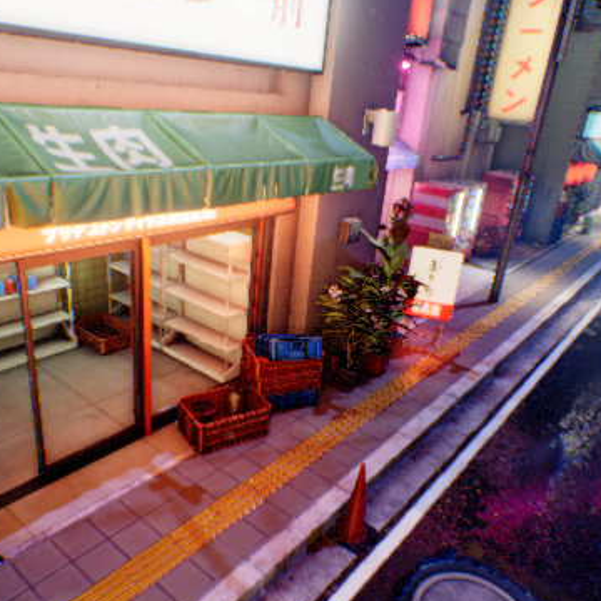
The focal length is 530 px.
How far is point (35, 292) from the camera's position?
7.21 m

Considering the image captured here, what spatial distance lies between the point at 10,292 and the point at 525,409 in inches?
292

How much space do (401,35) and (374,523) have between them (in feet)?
19.9

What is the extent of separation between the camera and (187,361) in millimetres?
7799

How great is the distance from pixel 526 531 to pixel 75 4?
6317 mm

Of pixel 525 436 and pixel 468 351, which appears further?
pixel 468 351

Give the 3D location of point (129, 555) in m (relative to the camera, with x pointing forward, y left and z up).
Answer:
(4.56, 1.49, -2.22)

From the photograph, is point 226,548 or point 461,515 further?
point 461,515

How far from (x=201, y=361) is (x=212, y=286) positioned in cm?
111

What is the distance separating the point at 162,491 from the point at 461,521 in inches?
124

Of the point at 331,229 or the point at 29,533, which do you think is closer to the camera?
the point at 29,533

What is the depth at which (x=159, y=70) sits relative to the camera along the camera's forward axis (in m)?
5.08

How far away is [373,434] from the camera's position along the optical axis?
659 centimetres

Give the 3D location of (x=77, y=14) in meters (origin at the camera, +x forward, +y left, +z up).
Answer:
(3.94, 1.63, 2.08)

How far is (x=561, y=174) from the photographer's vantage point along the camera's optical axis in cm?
1675

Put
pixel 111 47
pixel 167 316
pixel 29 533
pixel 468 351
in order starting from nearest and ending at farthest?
1. pixel 111 47
2. pixel 29 533
3. pixel 167 316
4. pixel 468 351

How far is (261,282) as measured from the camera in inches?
275

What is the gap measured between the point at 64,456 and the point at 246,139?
12.6ft

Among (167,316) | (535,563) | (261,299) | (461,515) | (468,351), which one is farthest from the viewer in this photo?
(468,351)

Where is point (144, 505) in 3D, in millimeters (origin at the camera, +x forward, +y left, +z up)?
(5122, 1522, -1998)

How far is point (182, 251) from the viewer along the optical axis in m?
7.77

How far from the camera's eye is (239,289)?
24.1 feet

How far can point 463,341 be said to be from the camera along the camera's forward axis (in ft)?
31.2
